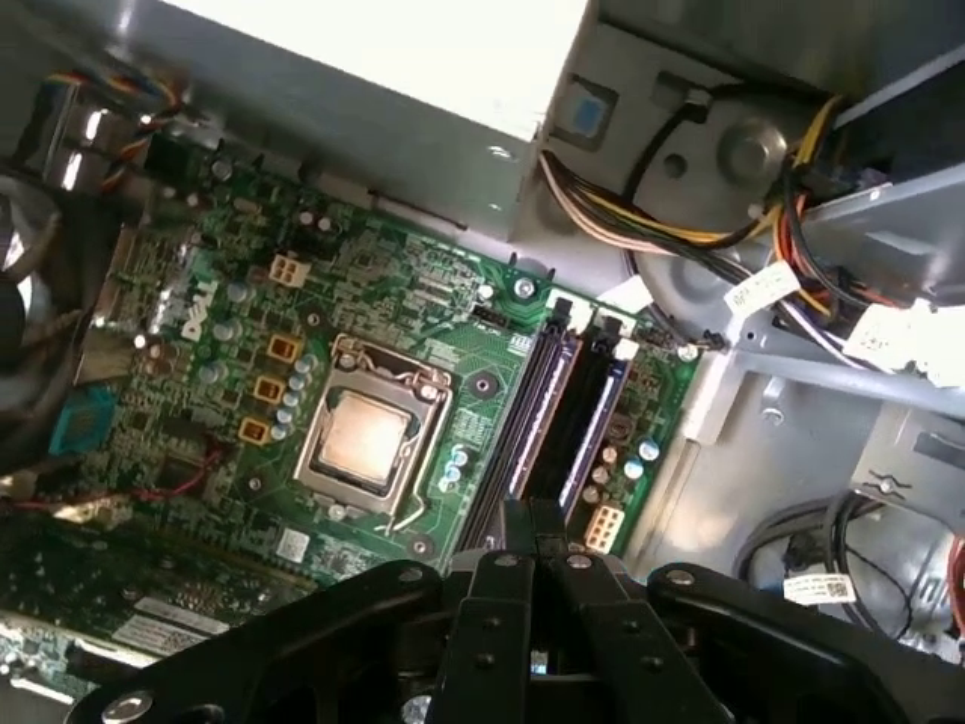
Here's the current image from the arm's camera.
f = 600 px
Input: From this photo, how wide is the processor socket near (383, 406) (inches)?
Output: 2.0 inches
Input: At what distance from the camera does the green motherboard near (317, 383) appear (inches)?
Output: 9.7 inches
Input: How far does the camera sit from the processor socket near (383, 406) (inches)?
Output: 9.7 inches
